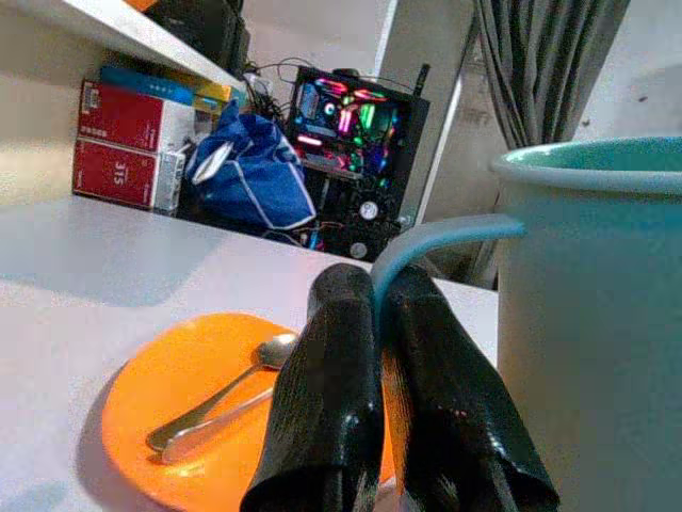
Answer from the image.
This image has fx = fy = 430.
I'd like to know the width of the blue bag. Roughly is fine.
I'd put it at 11 in.

how far away is the blue bag from the red box
Roughly is fine.
10 in or so.

